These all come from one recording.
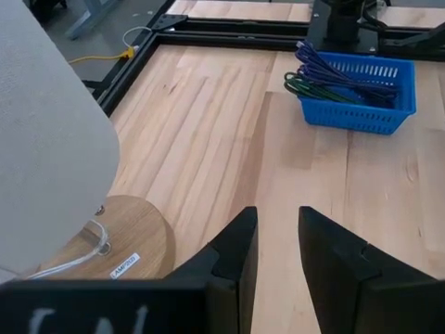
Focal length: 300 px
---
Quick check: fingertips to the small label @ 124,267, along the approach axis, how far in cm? Approx. 16.3cm.
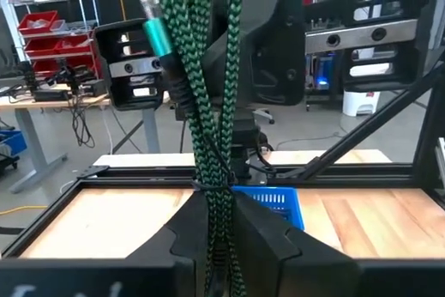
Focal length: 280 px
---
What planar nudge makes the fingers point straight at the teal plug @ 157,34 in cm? About 2.2cm left and 6.1cm up.
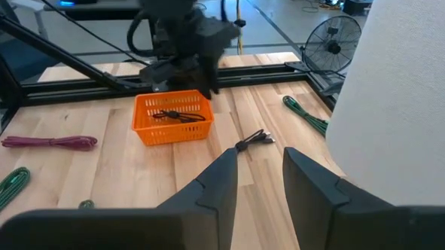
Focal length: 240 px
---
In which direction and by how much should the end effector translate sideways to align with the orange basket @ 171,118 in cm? It's 15.6cm left.
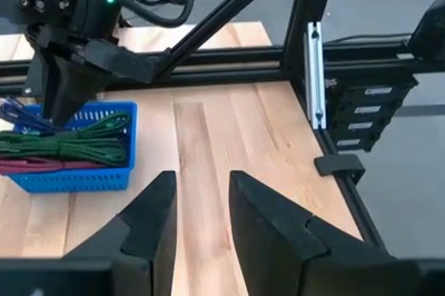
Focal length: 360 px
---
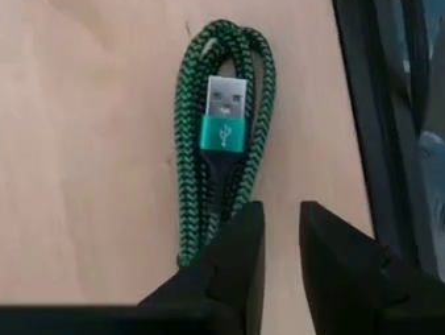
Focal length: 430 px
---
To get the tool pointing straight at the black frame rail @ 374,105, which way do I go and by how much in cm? Jog 3.5cm right and 1.8cm up.
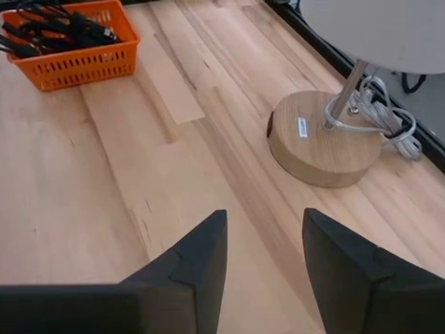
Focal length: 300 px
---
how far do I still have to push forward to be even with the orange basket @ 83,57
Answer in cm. 30.4cm more.
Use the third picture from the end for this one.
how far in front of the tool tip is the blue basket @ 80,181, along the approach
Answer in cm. 27.9cm from the fingertips.
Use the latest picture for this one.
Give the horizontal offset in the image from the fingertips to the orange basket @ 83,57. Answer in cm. Looks like 20.5cm left.
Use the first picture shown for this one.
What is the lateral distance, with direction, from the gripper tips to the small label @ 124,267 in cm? Roughly 14.5cm left.
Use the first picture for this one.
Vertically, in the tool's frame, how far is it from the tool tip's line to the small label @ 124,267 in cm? Offset is 14.9cm down.
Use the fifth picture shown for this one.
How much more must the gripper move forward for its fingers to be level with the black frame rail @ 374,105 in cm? Close to 5.1cm.
